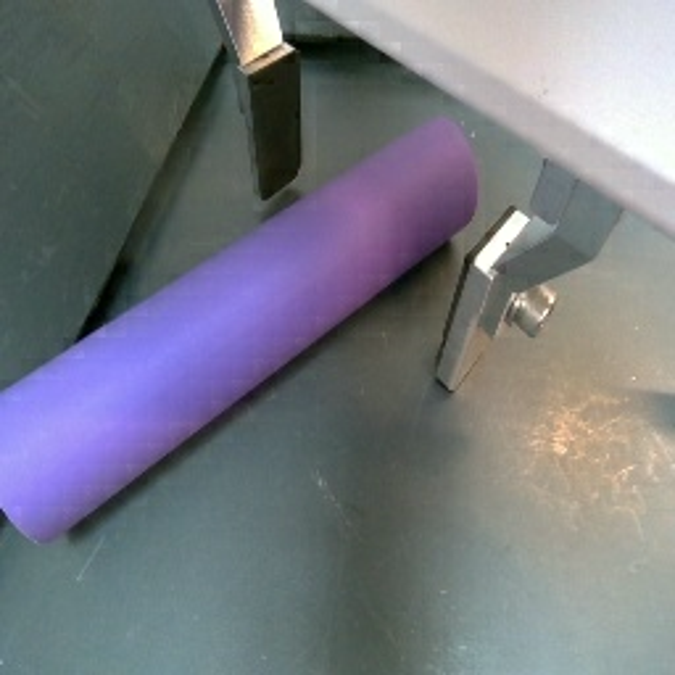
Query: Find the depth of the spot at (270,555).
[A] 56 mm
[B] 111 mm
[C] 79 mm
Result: [B]
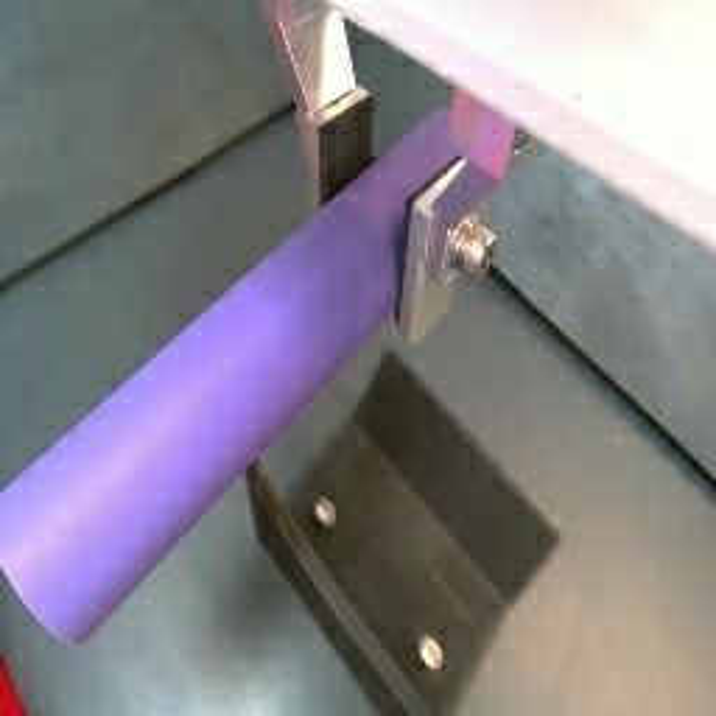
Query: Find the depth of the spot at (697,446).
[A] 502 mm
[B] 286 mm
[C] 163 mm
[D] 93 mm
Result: [B]
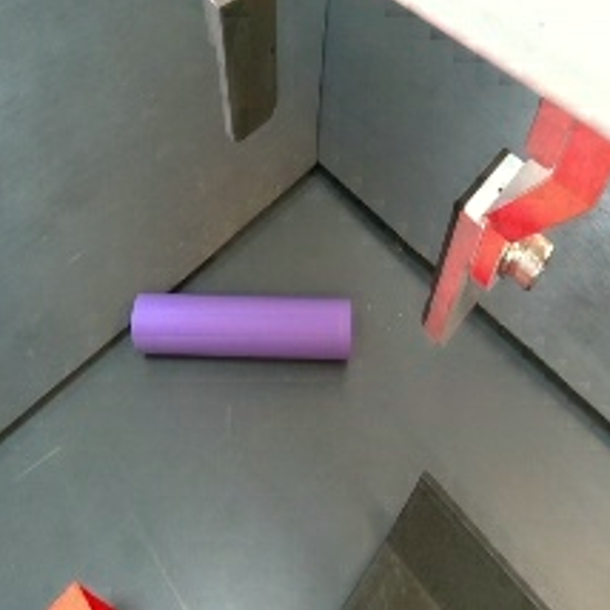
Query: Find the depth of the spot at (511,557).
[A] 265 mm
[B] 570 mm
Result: [A]
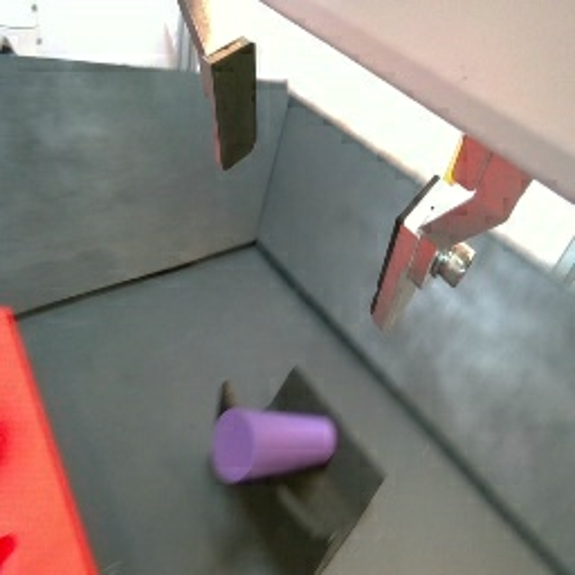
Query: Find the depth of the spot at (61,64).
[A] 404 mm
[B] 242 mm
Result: [A]
